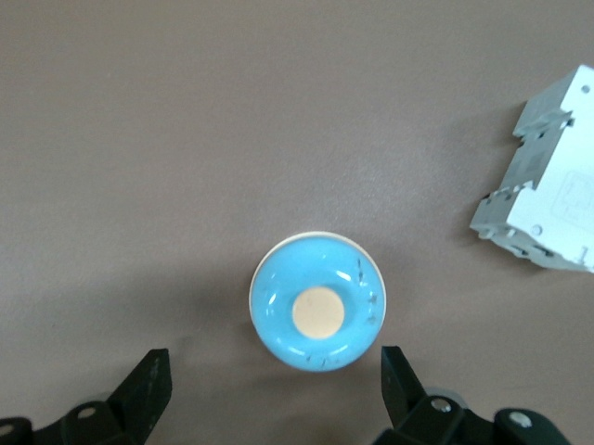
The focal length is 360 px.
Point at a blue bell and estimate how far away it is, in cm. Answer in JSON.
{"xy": [316, 313], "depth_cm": 14.0}
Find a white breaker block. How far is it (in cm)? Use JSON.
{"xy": [548, 185], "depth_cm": 14.3}
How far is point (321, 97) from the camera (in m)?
0.18
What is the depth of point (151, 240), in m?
0.18
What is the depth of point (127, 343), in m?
0.18
